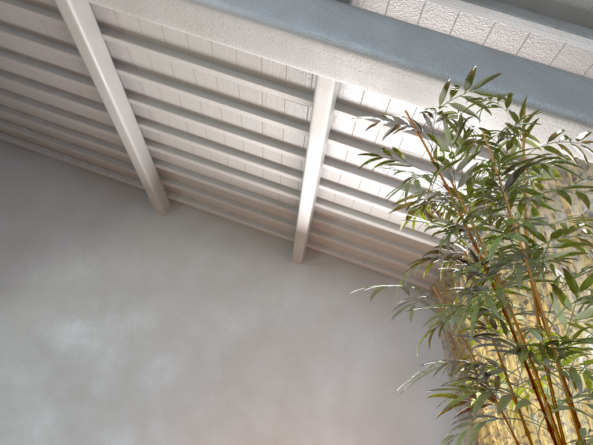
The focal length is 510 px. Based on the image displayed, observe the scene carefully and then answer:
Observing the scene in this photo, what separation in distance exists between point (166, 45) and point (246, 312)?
362 centimetres

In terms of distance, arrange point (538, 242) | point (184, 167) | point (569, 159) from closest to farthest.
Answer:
point (569, 159) → point (184, 167) → point (538, 242)

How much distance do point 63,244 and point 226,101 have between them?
12.1 ft

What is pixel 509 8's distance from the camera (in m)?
2.78

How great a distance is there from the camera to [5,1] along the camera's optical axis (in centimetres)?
427

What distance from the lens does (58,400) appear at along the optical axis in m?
6.10

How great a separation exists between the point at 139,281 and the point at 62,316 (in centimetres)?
102

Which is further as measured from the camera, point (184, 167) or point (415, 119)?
point (184, 167)

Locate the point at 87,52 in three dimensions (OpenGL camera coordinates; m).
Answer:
(-1.69, 1.37, -4.15)

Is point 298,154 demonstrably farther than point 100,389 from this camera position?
No

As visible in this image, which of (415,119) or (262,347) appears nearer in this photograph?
(415,119)

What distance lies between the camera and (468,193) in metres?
2.43

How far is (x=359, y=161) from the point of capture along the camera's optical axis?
4682 millimetres

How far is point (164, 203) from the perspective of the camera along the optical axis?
22.7 feet

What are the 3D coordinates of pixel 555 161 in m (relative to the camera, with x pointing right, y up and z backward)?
(1.01, 0.24, -2.01)

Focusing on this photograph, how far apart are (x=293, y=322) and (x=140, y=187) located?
2.76 m

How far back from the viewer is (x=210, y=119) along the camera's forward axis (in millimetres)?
4924

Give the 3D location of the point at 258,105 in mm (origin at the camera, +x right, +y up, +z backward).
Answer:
(-329, 1012, -4453)

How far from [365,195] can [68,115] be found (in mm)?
3499

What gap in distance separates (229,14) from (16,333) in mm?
5391

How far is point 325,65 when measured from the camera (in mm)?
2860

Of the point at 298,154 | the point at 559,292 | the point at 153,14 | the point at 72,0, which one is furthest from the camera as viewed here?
the point at 298,154

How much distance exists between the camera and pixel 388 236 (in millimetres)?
5854
